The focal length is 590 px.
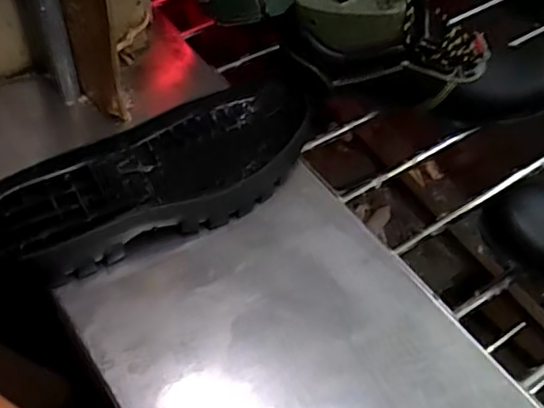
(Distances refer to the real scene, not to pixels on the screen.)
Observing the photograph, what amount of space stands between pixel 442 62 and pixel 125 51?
0.302 m

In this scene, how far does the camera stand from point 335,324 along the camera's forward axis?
43.5 centimetres

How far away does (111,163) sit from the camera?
0.486 meters

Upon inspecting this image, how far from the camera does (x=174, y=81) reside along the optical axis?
607mm

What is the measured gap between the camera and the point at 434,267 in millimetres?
798

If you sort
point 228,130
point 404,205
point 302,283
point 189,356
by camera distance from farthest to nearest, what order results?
point 404,205 → point 228,130 → point 302,283 → point 189,356

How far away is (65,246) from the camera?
416mm

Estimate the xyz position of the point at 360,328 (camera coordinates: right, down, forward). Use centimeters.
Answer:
(6.4, 9.1, 43.5)

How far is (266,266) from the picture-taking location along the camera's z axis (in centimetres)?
46.2

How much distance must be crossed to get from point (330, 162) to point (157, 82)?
35.5 centimetres

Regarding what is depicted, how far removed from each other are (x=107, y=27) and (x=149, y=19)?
0.129 metres

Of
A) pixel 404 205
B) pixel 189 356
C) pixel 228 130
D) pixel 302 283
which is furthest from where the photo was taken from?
pixel 404 205

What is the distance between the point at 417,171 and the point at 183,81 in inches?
16.66

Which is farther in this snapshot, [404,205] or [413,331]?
[404,205]

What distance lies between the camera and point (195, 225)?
47.0cm

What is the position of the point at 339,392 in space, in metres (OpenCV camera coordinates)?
(0.046, 0.129, 0.408)

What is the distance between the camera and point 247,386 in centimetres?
40.3

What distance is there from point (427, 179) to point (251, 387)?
573 mm

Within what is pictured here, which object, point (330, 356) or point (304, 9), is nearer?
point (330, 356)

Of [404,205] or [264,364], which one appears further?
[404,205]

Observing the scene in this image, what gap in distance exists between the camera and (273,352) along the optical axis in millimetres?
417

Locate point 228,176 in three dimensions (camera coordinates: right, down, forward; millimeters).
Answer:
(-37, -23, 499)

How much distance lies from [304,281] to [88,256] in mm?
163
